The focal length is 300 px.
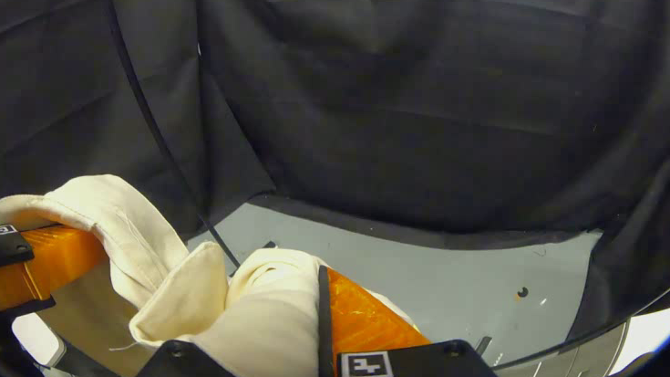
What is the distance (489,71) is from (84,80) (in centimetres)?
104.2

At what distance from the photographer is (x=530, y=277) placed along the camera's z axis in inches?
28.74

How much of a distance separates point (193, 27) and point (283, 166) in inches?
23.57

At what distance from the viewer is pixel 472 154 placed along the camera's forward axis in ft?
2.34

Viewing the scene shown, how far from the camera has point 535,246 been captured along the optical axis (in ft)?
2.65

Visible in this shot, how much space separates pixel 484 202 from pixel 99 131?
114.9 centimetres

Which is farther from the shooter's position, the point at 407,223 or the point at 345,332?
the point at 407,223

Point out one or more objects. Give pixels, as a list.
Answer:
- garment (159,277)

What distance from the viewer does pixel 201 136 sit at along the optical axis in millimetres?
886

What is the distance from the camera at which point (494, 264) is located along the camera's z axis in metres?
0.80

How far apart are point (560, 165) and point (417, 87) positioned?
492 millimetres

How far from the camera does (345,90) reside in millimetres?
713

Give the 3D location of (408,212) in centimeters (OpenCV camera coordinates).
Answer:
(23.2, 8.9, 89.9)

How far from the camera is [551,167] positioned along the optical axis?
66.0cm

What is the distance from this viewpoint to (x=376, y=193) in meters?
0.89

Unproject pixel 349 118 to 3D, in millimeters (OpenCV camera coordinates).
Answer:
(41, -212, 758)

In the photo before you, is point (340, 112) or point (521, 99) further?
point (340, 112)

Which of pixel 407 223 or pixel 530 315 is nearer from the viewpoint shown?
pixel 530 315
